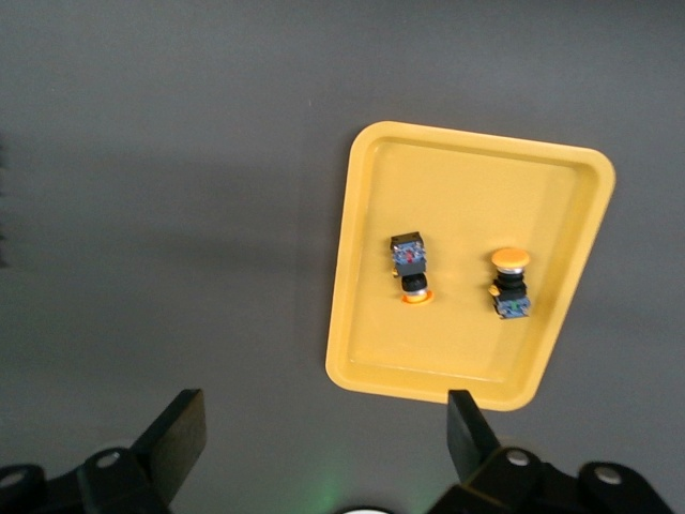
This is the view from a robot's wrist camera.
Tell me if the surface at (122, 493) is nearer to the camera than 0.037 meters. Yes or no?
no
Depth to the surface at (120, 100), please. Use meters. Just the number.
0.441
